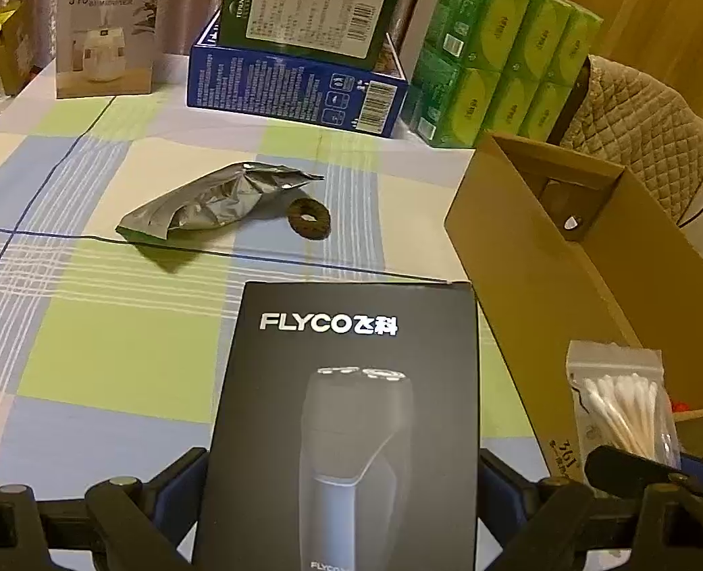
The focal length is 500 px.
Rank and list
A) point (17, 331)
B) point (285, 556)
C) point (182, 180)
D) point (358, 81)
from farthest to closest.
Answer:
point (358, 81)
point (182, 180)
point (17, 331)
point (285, 556)

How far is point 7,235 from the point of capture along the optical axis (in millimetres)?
387

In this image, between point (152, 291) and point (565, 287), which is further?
point (152, 291)

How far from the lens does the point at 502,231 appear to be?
1.449ft

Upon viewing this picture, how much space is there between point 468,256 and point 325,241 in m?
0.14

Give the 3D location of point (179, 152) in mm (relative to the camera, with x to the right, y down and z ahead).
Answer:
(-189, -152, 529)

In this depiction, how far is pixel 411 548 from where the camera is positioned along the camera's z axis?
109mm

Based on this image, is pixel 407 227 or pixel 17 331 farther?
pixel 407 227

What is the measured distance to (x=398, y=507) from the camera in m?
0.12

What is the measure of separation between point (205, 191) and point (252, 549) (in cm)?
34.6

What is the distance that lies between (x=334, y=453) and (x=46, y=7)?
1.75 m

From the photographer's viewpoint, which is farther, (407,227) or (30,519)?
(407,227)

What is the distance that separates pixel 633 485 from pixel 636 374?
0.188ft

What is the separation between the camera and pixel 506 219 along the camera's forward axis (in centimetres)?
43.4

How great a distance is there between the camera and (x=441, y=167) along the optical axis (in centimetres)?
65.1

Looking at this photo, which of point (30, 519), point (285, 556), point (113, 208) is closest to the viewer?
point (30, 519)

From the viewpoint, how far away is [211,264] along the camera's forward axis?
1.403 ft

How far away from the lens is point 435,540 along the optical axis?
110 millimetres

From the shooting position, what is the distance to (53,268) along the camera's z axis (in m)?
0.38

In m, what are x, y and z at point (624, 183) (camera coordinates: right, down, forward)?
(0.324, -0.129, 0.533)

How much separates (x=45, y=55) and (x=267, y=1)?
1300 mm

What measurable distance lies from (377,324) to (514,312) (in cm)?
30.4

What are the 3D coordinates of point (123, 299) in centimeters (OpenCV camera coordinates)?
(-18.2, 0.8, 37.6)
